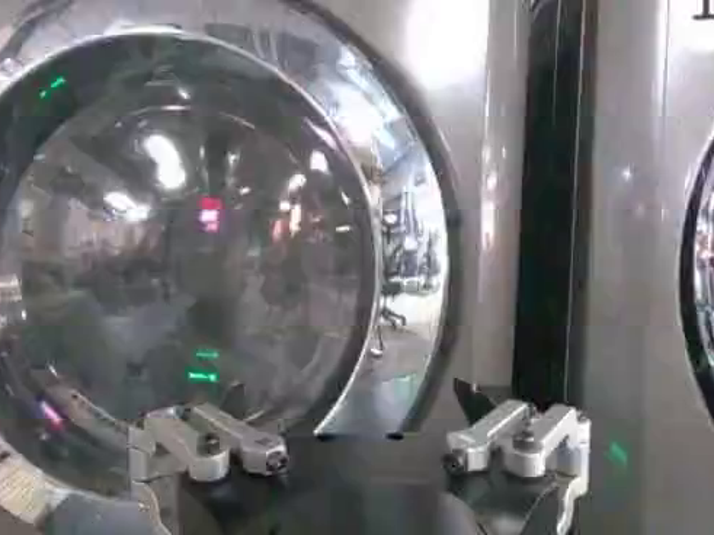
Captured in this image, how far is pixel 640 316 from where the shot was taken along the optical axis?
442 mm

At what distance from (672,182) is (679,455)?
241 mm

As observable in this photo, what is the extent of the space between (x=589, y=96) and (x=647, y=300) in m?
0.195

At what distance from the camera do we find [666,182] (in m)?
0.445

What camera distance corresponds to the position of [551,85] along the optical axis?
1.642 feet

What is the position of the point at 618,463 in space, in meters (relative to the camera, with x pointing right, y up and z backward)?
(0.235, -0.176, -0.439)

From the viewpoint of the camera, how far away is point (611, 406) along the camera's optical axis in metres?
0.446

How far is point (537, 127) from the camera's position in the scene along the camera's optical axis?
508 millimetres

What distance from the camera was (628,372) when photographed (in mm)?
442

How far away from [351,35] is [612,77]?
0.804 ft

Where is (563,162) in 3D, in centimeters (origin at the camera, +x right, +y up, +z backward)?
(20.4, 10.4, -49.0)

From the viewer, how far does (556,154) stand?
49.5 cm

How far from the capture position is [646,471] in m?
0.433

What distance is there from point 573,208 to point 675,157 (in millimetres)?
91
